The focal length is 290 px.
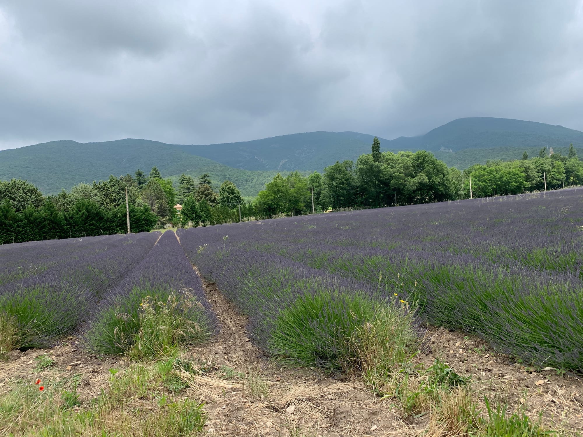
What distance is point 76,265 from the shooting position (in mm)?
6246

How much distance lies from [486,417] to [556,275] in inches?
78.1

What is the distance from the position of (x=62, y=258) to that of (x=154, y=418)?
896cm

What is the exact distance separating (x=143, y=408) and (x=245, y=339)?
1552mm

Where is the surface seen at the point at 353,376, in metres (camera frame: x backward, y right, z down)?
(-2.09, 0.45, 1.16)

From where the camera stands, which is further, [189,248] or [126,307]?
[189,248]

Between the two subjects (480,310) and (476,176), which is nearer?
(480,310)

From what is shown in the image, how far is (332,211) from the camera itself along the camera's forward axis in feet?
173

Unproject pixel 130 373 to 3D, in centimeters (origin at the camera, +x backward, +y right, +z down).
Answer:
(-212, -119, 114)

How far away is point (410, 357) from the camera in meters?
2.11

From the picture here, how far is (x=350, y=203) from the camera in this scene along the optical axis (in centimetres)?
5481

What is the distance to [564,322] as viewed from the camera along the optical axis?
69.4 inches

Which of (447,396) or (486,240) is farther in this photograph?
(486,240)

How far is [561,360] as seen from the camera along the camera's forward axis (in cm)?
173

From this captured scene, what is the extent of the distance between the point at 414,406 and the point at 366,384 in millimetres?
368

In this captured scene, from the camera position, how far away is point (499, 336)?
7.15ft

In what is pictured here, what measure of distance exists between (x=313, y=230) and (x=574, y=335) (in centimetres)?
1104

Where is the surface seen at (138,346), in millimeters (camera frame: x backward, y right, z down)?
(-2590, -1379, 1155)

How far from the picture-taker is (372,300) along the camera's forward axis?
2564 mm

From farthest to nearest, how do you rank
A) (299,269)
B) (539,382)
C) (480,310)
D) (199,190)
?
(199,190) → (299,269) → (480,310) → (539,382)

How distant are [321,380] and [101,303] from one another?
295 centimetres

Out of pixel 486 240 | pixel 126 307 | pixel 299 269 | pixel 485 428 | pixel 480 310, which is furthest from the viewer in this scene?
pixel 486 240

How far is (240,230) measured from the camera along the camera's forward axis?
60.2 ft
